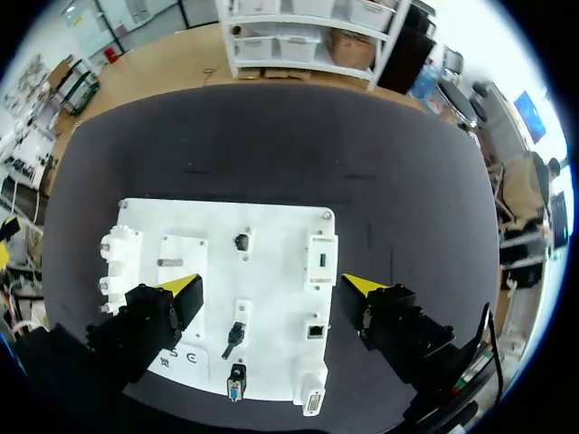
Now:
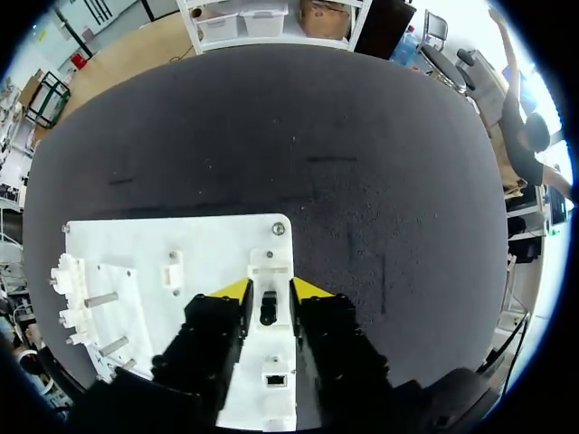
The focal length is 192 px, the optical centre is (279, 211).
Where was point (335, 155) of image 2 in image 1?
[362, 174]
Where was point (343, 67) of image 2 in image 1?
[371, 109]
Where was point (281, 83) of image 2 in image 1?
[328, 118]
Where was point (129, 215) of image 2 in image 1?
[204, 198]
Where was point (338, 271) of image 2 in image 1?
[361, 252]
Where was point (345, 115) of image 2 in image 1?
[370, 147]
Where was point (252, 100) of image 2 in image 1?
[308, 129]
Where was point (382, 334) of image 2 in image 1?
hidden
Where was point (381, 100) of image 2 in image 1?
[396, 137]
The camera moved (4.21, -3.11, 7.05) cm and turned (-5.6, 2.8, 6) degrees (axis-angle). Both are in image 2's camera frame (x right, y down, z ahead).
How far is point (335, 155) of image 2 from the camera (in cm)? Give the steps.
In image 1: (362, 174)
Lens distortion: too large to triangulate
Estimated depth ~ 16.0 cm
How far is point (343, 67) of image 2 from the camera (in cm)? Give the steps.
In image 1: (371, 109)
Lens distortion: too large to triangulate
Estimated depth ~ 18.0 cm
